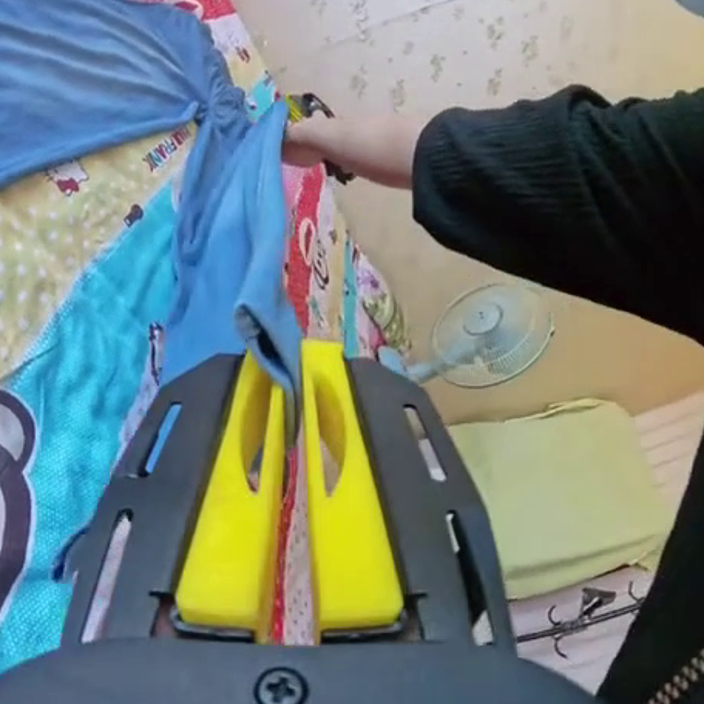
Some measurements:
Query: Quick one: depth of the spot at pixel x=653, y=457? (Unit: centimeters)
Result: 229.6 cm
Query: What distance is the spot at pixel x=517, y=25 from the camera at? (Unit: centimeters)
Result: 116.5 cm
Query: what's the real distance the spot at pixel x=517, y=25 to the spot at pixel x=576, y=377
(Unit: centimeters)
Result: 176.9 cm
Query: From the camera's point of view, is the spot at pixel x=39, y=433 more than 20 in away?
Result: No
